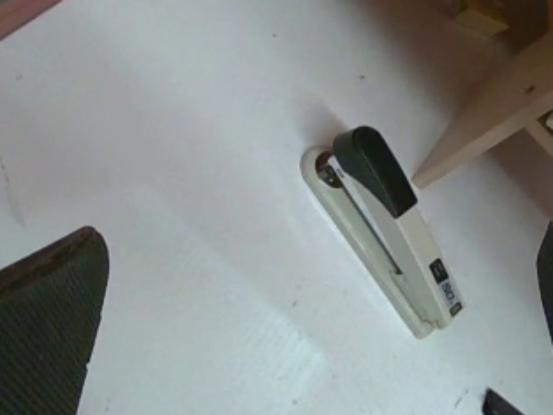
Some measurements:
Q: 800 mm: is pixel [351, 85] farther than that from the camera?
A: nope
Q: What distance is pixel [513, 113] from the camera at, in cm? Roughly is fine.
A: I'd estimate 44 cm.
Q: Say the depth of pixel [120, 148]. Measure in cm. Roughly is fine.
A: I'd say 43 cm.
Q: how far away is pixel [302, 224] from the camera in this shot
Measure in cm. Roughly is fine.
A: 47 cm from the camera.
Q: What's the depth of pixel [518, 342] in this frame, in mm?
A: It's 524 mm away.
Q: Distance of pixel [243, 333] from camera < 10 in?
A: nope
